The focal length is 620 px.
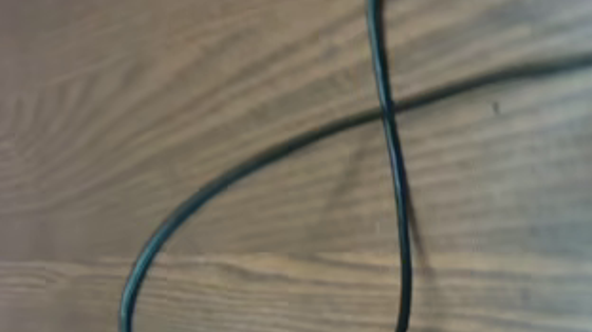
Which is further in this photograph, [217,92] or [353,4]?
[217,92]

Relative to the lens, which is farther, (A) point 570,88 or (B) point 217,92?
(B) point 217,92

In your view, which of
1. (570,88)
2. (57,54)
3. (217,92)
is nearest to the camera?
(570,88)

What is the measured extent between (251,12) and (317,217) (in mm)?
108

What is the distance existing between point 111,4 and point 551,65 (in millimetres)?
272

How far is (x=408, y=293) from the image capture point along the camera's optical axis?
11.38 inches

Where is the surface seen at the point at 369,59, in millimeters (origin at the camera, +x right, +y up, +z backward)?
(34, 48, -285)

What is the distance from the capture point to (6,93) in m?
0.498

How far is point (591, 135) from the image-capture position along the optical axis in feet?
0.731

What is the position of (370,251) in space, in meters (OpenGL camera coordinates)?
(0.038, -0.042, -0.302)

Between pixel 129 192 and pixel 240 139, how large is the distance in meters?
0.111

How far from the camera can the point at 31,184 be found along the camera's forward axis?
1.644ft

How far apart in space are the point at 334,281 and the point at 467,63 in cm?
13.3

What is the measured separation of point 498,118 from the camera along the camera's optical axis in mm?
247

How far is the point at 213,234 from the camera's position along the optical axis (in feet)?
1.232

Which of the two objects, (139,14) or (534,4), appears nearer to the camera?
(534,4)

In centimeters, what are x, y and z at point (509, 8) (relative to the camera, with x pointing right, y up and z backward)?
(8.4, 6.2, -23.7)

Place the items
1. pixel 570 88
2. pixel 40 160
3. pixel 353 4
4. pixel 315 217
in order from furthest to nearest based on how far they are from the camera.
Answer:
1. pixel 40 160
2. pixel 315 217
3. pixel 353 4
4. pixel 570 88

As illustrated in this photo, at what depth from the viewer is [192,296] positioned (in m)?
0.400

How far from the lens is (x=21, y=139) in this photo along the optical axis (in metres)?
0.498

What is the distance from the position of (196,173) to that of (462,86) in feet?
0.585

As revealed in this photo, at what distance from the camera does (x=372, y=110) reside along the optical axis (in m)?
0.288

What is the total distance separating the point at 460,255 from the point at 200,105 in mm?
173
